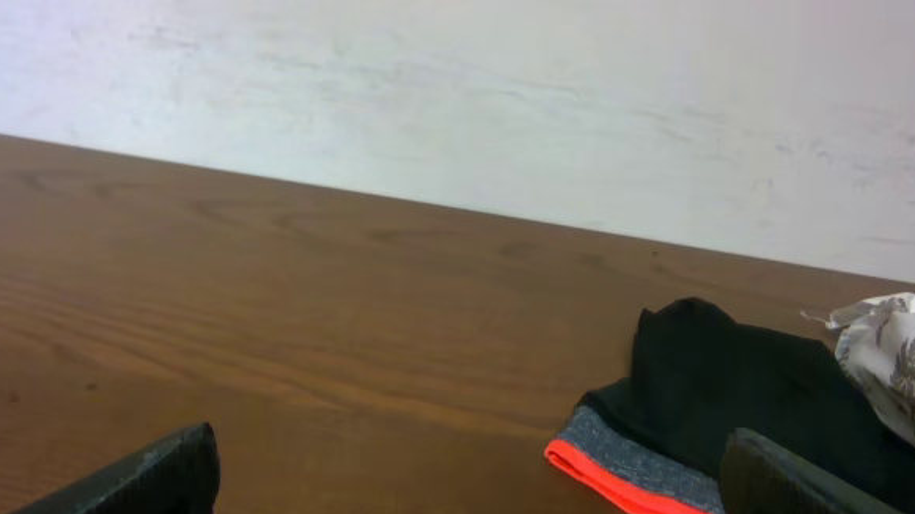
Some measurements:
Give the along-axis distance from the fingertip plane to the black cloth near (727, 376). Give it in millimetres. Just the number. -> 228
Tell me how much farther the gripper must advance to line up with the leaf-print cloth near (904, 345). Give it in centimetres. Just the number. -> 19.8
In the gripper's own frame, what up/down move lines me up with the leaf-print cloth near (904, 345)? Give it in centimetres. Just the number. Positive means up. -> -9.5
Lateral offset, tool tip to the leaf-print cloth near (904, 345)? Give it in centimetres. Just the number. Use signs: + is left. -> -26.9
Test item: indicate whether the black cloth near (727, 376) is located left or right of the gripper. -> right
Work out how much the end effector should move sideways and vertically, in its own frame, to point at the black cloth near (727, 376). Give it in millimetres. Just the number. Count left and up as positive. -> [-181, -139]
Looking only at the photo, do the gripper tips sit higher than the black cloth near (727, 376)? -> no
